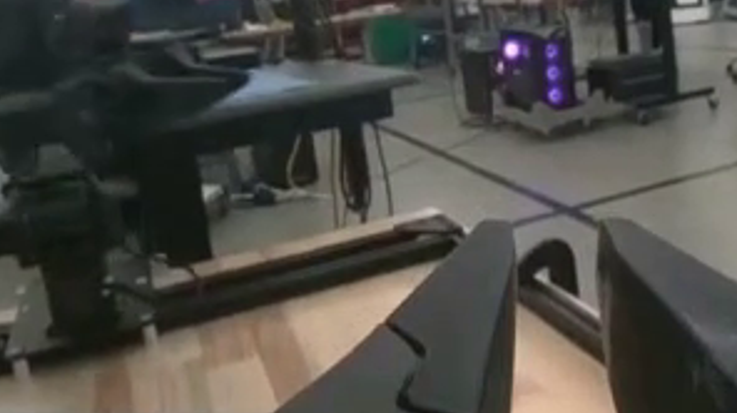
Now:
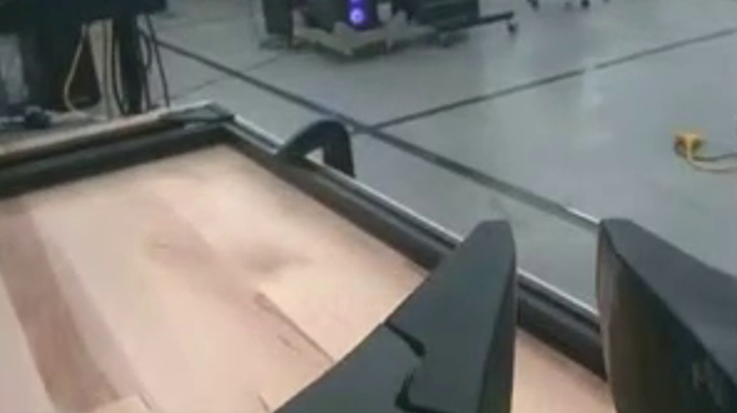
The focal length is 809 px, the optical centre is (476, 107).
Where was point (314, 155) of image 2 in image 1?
[541, 274]
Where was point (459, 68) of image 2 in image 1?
[659, 147]
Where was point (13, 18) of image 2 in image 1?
[259, 131]
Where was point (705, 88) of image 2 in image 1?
out of view
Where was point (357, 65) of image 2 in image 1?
[555, 144]
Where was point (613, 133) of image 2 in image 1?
out of view
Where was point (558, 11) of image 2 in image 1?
out of view
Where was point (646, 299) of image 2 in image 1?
on the gripper
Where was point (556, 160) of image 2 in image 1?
out of view
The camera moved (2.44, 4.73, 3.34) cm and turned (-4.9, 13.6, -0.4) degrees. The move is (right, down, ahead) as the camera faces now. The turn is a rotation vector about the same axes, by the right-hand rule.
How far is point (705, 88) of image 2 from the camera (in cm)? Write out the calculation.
In image 1: out of view, so can't triangulate
Depth ≈ 375.6 cm
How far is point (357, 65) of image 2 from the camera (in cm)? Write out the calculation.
In image 1: (555, 144)
Lens distortion: small
Without the rotation = (555, 144) rotated by (4.9, -13.6, 0.4) degrees = (362, 74)
Disparity in y = 74 - 65 = 9 px, too small to triangulate
Depth ≈ 469.5 cm
